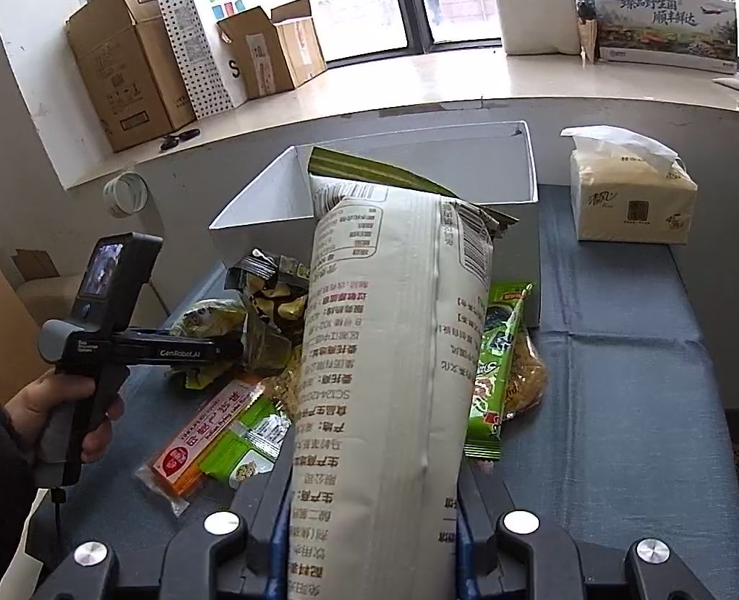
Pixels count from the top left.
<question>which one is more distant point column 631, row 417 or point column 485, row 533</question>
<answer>Probably point column 631, row 417.</answer>
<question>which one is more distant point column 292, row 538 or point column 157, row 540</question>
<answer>Probably point column 157, row 540.</answer>
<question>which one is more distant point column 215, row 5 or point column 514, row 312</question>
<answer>Probably point column 215, row 5.</answer>
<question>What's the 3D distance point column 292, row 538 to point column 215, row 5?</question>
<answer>My estimate is 1082 mm.</answer>
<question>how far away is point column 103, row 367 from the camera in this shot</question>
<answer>Point column 103, row 367 sits about 285 mm away.</answer>
